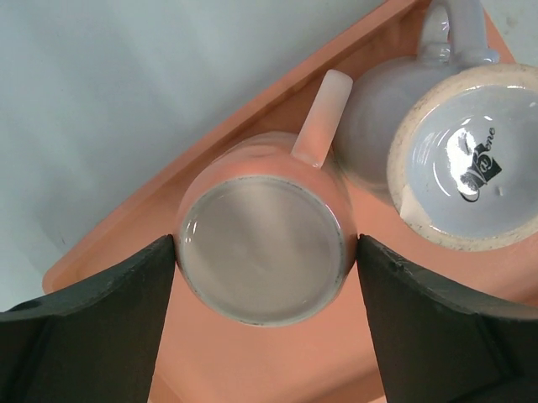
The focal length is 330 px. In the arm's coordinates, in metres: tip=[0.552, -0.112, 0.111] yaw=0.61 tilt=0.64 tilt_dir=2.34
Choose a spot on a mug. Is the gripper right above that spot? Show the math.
Mug: at (266, 235)
Where the gripper would land: (265, 241)
Offset right in the image ≈ 0.002 m
Offset up in the image ≈ 0.008 m
Image right, in the arm's axes = (cos(yaw), sin(yaw)) = (cos(0.61), sin(0.61)) = (0.820, 0.573)
Image up, in the arm's axes = (-sin(yaw), cos(yaw)) = (-0.573, 0.820)
Move = offset right × image right + offset up × image up = 0.002 × (0.820, 0.573) + 0.008 × (-0.573, 0.820) = (-0.003, 0.008) m
Target = tip + move = (0.552, -0.112) + (-0.003, 0.008) = (0.549, -0.104) m
Length of the move = √((-0.003)² + 0.008²) = 0.009 m
Lined up (within 0.02 m)? 0.009 < 0.02, so yes
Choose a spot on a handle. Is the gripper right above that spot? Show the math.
Handle: at (316, 134)
Where the gripper would land: (265, 241)
Offset right in the image ≈ 0.022 m
Offset up in the image ≈ 0.048 m
Image right, in the arm's axes = (cos(yaw), sin(yaw)) = (cos(0.61), sin(0.61)) = (0.820, 0.573)
Image up, in the arm's axes = (-sin(yaw), cos(yaw)) = (-0.573, 0.820)
Move = offset right × image right + offset up × image up = 0.022 × (0.820, 0.573) + 0.048 × (-0.573, 0.820) = (-0.009, 0.052) m
Target = tip + move = (0.552, -0.112) + (-0.009, 0.052) = (0.543, -0.060) m
Length of the move = √((-0.009)² + 0.052²) = 0.053 m
Lined up (within 0.02 m)? 0.053 ≥ 0.02, so no
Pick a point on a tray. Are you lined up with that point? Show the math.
Tray: at (215, 360)
Where the gripper would land: (265, 241)
Offset right in the image ≈ -0.055 m
Offset up in the image ≈ -0.141 m
Image right, in the arm's axes = (cos(yaw), sin(yaw)) = (cos(0.61), sin(0.61)) = (0.820, 0.573)
Image up, in the arm's axes = (-sin(yaw), cos(yaw)) = (-0.573, 0.820)
Move = offset right × image right + offset up × image up = -0.055 × (0.820, 0.573) + (-0.141) × (-0.573, 0.820) = (0.036, -0.147) m
Target = tip + move = (0.552, -0.112) + (0.036, -0.147) = (0.588, -0.259) m
Length of the move = √(0.036² + (-0.147)²) = 0.151 m
Lined up (within 0.02 m)? 0.151 ≥ 0.02, so no
